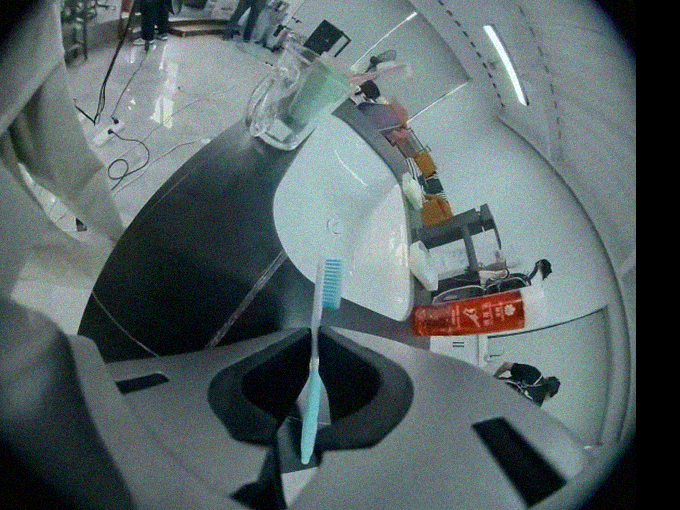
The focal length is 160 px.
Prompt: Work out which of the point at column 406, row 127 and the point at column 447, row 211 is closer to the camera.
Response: The point at column 447, row 211.

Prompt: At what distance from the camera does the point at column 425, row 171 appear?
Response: 2.99 m.

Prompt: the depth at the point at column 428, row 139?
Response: 2.95 m.

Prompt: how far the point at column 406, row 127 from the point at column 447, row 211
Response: 1.99 m.

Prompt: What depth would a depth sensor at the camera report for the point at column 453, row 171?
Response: 2.58 m.

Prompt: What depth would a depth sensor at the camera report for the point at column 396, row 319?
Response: 0.24 m.

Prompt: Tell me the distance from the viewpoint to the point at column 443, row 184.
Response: 2.70 m.

